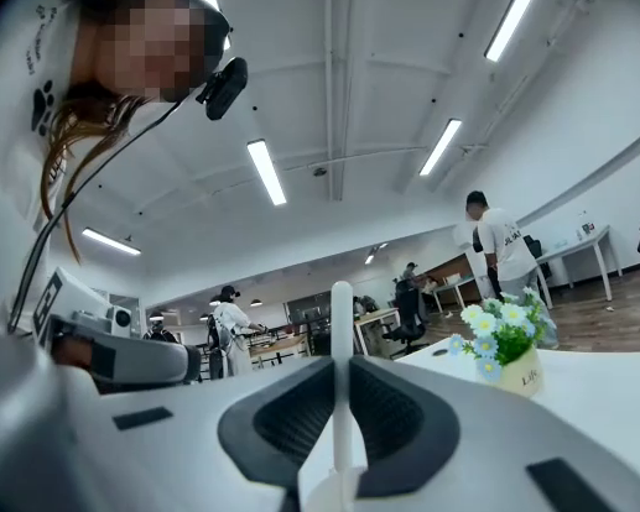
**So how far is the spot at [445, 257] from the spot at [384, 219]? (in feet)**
roughly 8.6 feet

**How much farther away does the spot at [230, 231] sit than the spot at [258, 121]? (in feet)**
roughly 6.2 feet

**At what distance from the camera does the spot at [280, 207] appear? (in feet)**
roughly 14.4 feet

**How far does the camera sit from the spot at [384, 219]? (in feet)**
roughly 14.0 feet

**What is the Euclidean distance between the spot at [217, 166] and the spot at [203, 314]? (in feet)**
roughly 16.4 feet

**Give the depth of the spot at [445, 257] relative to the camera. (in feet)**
roughly 16.6 feet

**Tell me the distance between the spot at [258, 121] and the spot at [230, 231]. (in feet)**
roughly 8.6 feet

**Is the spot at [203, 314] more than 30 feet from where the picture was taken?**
nope

